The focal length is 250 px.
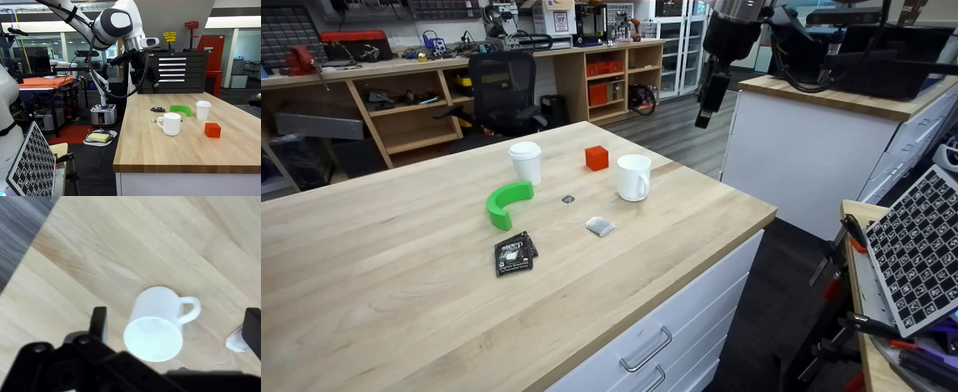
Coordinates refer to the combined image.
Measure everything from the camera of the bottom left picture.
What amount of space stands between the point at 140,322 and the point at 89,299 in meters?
0.140

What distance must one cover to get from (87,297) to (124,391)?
1.181 feet

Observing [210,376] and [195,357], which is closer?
[210,376]

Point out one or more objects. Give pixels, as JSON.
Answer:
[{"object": "teabag", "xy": [237, 341]}]

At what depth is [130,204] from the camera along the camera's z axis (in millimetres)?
344

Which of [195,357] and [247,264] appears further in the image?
[195,357]

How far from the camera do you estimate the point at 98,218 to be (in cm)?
36.3

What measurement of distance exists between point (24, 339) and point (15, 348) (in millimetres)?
41

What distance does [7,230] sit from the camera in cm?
143.9

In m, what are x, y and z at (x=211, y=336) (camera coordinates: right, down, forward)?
(0.136, 0.071, 0.428)

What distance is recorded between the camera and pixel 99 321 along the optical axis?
0.136 metres

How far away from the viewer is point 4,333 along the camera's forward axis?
0.527 metres

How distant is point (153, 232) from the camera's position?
358mm

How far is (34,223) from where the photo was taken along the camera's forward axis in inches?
54.55

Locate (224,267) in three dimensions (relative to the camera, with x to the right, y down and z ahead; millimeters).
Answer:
(135, -38, 363)

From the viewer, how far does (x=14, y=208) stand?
4.469 feet

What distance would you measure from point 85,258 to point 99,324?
0.283 metres

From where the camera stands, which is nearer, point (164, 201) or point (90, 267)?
point (164, 201)
